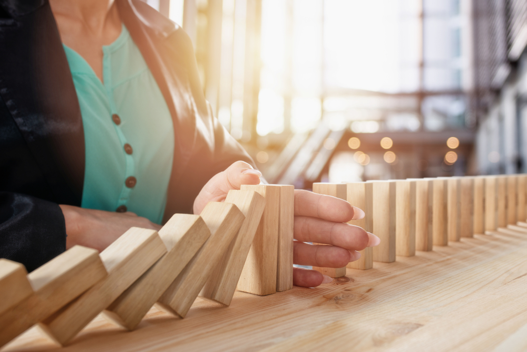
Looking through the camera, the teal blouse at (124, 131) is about 33 inches away.
